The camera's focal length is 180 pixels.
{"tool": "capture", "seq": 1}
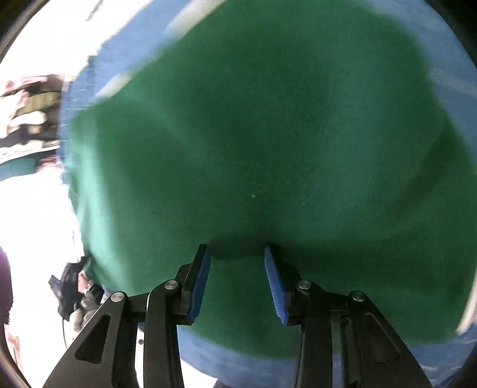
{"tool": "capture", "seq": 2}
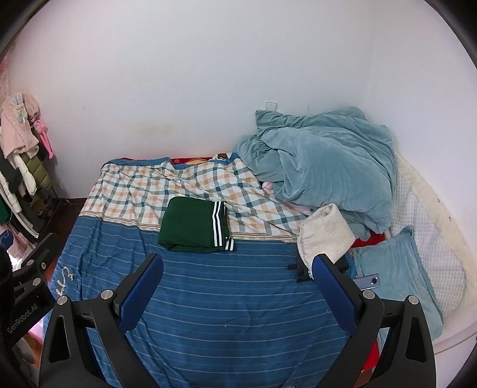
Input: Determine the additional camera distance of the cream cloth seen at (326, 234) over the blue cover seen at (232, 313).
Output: The gap is 0.146 metres.
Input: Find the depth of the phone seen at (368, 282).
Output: 0.778 metres, roughly.
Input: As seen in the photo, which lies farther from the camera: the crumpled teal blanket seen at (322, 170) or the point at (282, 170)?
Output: The point at (282, 170), it's more distant.
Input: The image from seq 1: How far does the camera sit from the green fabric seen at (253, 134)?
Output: 0.094 metres or so.
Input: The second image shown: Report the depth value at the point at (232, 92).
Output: That's 1.112 metres.
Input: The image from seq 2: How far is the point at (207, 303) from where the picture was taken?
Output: 0.729 metres or so.
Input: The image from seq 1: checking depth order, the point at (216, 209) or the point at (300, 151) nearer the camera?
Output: It looks like the point at (300, 151) is nearer.
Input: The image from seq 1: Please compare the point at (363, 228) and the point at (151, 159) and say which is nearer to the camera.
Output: Closer: the point at (363, 228)
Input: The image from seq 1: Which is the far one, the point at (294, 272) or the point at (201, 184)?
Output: The point at (201, 184) sits farther back.
